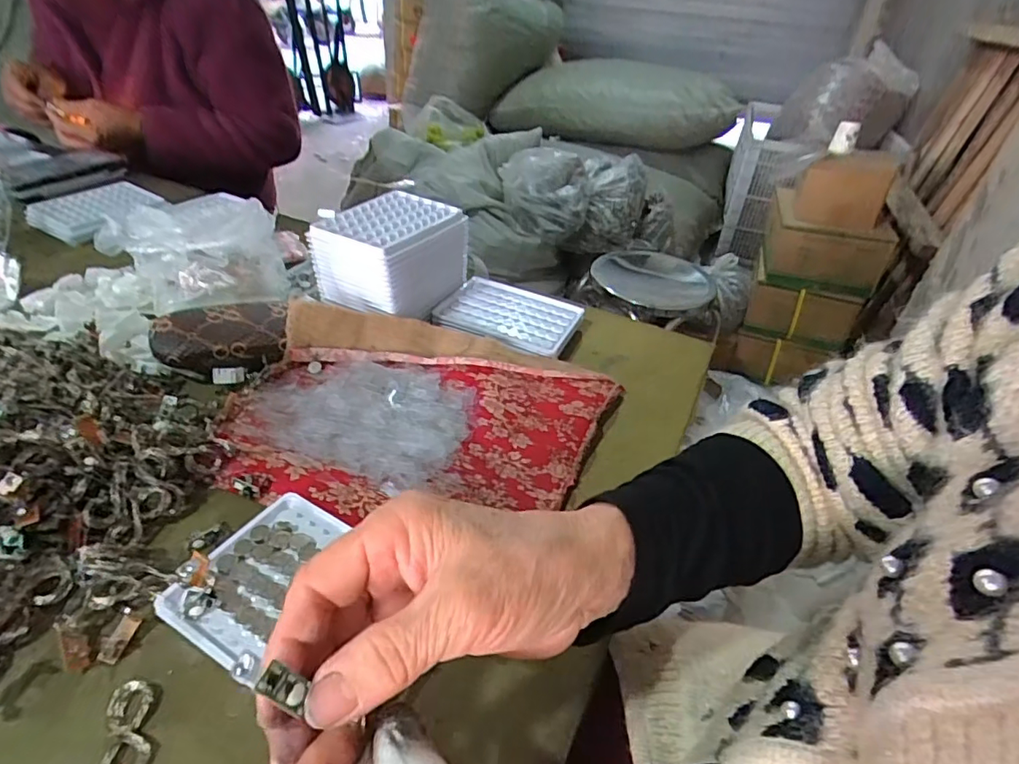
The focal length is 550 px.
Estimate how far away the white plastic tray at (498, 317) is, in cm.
55.2
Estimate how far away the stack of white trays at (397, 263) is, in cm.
54.1
